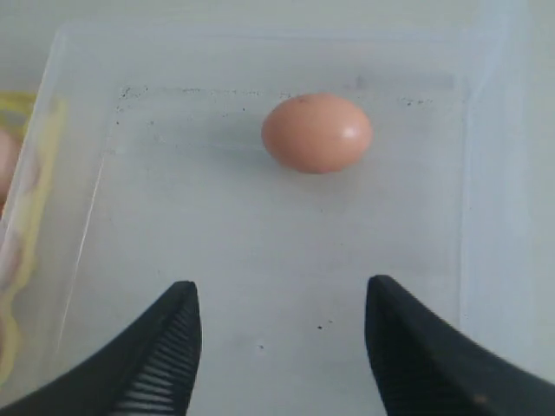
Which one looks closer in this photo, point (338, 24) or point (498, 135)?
point (498, 135)

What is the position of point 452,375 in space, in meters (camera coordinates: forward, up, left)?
(0.071, -0.030, -0.029)

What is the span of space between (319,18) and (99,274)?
214 millimetres

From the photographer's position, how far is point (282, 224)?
250mm

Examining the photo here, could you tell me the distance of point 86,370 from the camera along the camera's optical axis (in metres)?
0.076

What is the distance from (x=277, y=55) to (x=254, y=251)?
0.112m

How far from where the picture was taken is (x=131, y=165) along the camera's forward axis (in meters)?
0.276

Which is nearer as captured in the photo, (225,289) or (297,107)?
(297,107)

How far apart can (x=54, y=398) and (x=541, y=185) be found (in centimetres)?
24.7

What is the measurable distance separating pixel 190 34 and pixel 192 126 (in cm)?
6.8

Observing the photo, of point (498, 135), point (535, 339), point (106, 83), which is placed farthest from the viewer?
point (106, 83)

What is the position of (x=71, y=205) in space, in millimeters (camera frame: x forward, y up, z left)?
(266, -9, 126)

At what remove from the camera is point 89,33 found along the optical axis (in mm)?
234

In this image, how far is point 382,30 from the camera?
0.272 metres

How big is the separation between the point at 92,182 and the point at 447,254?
21.7cm

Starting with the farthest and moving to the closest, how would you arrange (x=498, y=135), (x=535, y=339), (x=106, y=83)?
(x=106, y=83)
(x=498, y=135)
(x=535, y=339)

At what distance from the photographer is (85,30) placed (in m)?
0.234

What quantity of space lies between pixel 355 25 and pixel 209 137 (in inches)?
4.66

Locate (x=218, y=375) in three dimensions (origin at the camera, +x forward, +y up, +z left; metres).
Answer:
(0.235, -0.101, 0.031)

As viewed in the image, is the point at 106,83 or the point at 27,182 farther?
the point at 106,83

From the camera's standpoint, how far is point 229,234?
25.4 centimetres

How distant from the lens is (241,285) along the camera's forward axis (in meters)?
0.245

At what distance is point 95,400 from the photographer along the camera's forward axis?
65 mm
